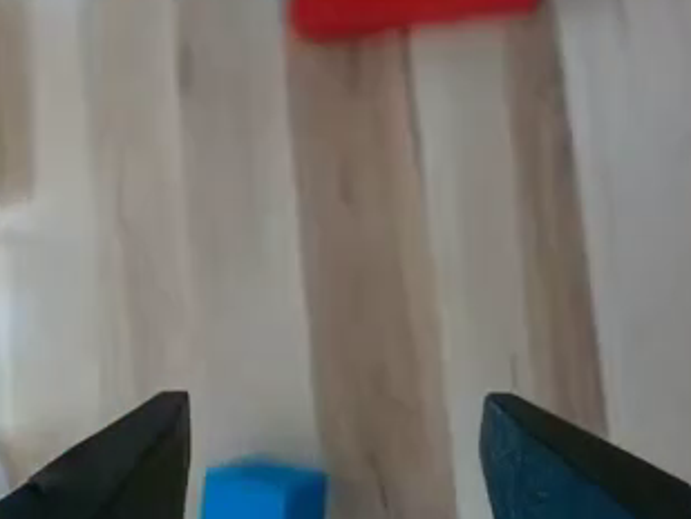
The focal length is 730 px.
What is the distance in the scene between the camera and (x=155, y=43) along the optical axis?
27.8cm

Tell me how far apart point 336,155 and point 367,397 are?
81 millimetres

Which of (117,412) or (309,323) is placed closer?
(309,323)

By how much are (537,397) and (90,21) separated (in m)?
0.22

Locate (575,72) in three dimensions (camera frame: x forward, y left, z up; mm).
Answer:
(221, -67, 54)

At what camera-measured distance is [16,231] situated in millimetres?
294

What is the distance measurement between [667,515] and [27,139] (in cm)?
29.0

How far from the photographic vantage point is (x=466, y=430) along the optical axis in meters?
0.22

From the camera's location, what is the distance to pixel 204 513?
0.21 meters

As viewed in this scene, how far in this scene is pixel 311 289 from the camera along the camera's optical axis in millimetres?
243

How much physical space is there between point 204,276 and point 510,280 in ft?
0.35

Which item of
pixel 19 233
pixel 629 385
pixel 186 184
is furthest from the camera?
pixel 19 233

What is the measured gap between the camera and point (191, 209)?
264 millimetres

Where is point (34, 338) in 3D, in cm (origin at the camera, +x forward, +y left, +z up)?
(28.5, 12.7, -3.2)

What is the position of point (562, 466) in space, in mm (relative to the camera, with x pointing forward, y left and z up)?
(85, -25, -24)

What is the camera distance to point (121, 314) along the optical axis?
0.886 feet

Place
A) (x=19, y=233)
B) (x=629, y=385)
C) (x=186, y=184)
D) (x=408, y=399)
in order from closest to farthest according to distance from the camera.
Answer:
(x=629, y=385) < (x=408, y=399) < (x=186, y=184) < (x=19, y=233)

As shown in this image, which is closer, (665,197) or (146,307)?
(665,197)

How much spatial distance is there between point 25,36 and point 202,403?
0.583ft

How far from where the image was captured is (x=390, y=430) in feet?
0.75

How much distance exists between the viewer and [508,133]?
226mm

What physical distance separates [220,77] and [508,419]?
0.660 ft

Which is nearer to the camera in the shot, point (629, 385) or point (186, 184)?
point (629, 385)
